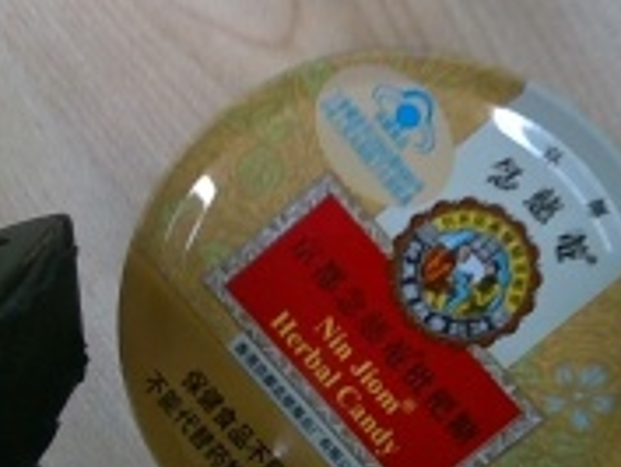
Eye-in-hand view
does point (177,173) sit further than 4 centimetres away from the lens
Yes.

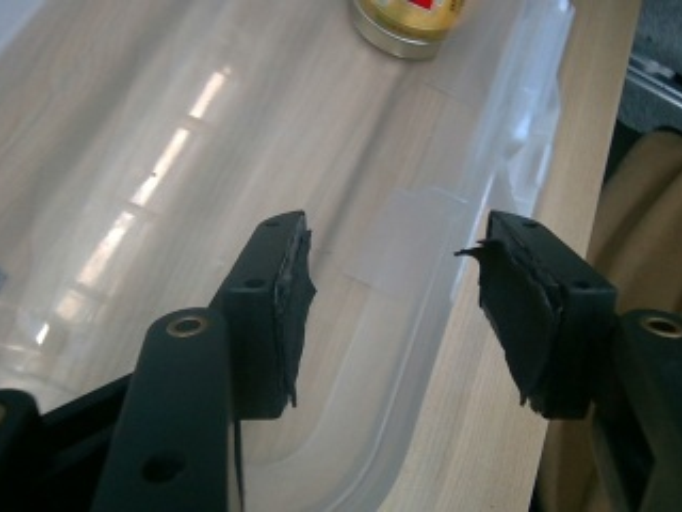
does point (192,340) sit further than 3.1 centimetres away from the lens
Yes.

